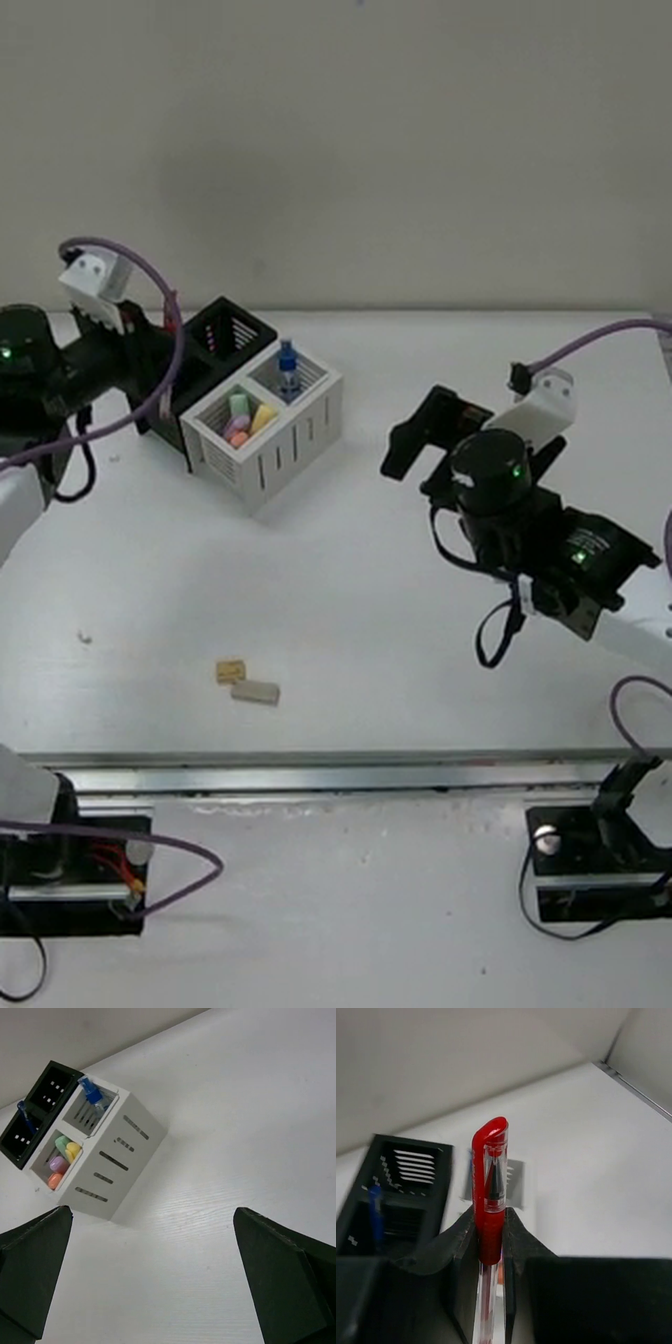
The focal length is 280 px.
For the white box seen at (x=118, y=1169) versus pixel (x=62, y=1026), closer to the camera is the white box seen at (x=118, y=1169).
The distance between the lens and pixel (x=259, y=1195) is 0.389 metres.
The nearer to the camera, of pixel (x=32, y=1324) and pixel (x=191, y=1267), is pixel (x=32, y=1324).
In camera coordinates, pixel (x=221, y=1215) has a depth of 0.402 metres.
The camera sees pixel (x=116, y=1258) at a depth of 0.449 metres.
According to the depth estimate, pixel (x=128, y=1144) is 0.424 metres from the camera.
